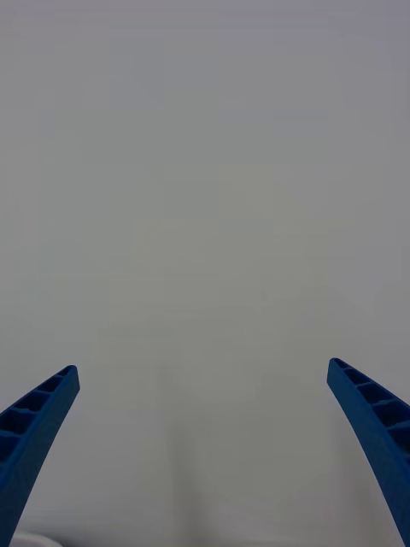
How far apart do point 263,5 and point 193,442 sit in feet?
1.162

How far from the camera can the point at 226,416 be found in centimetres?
24.8

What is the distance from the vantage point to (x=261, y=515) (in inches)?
9.56

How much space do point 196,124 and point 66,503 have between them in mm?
322

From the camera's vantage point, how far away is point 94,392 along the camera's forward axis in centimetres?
26.4

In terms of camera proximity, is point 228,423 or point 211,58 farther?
point 211,58

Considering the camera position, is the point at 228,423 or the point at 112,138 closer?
the point at 228,423

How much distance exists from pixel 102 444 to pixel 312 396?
167 mm

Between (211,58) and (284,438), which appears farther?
(211,58)

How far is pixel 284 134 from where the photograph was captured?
0.263 metres

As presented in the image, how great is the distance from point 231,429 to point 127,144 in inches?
9.49

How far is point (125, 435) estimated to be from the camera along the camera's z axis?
0.853ft

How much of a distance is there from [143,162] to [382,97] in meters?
0.193

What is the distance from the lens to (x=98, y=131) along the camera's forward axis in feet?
0.932

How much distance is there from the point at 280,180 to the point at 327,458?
20.8 centimetres

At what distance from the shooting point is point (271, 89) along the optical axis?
0.268 metres

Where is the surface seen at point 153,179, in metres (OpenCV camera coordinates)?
(-0.041, -0.078, 0.274)

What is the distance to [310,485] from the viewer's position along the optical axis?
23.9 centimetres

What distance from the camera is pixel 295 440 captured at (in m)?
0.241

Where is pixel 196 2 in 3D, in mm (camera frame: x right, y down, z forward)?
(-6, -232, 282)

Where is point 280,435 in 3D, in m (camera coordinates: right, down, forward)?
(0.056, 0.117, 0.242)
